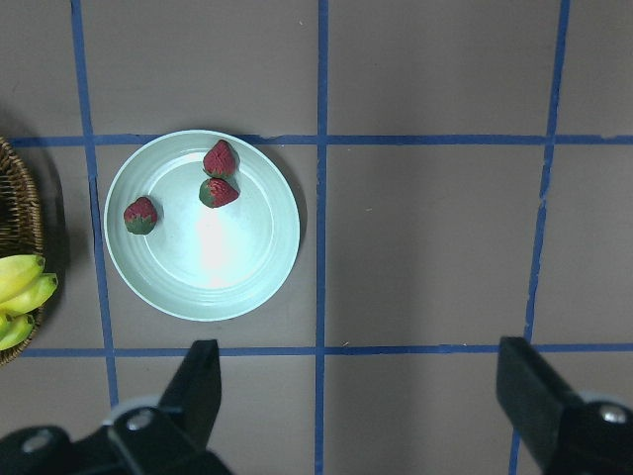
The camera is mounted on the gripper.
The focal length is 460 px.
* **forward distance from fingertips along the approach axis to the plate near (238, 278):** 32.8 cm.
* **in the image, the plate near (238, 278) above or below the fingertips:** Above.
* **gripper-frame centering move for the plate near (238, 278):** 11.1 cm to the left / 7.7 cm down.
